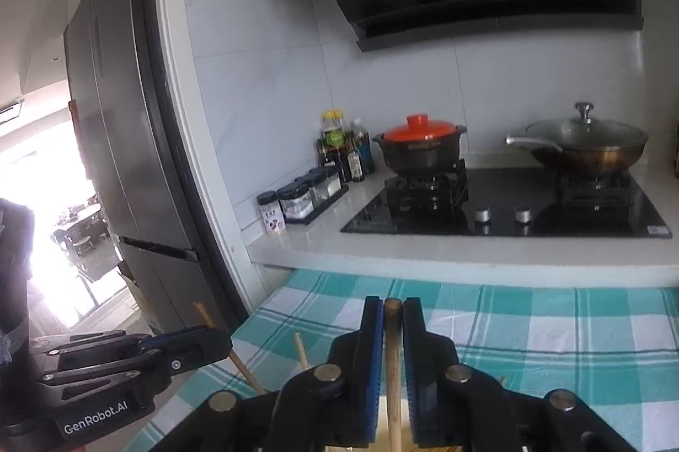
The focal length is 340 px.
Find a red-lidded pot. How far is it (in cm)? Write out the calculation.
Position in the image: (424, 146)
Edge pixels: (378, 144), (459, 144)
Span in pixels = 459 - 378 = 81 px
True span ≈ 20.6 cm
Distance = focal length * true span / span in pixels = 340 * 20.6 / 81 = 86.5 cm
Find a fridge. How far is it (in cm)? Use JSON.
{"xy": [131, 161], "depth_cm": 85.8}
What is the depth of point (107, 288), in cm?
324.6
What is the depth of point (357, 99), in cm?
117.4
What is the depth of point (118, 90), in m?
0.743
